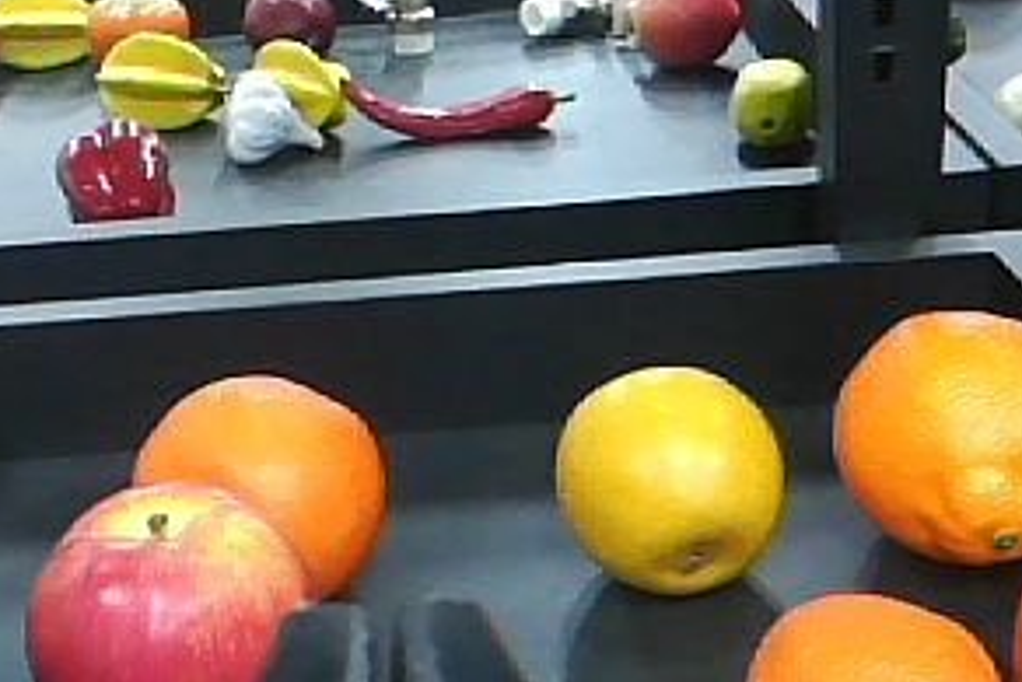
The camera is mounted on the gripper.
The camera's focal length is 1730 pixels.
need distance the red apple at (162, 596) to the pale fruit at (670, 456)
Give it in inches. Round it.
8 inches

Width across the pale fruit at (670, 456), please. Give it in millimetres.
82 millimetres

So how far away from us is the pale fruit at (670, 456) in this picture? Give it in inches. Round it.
25 inches

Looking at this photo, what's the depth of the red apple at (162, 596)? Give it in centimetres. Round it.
55 centimetres

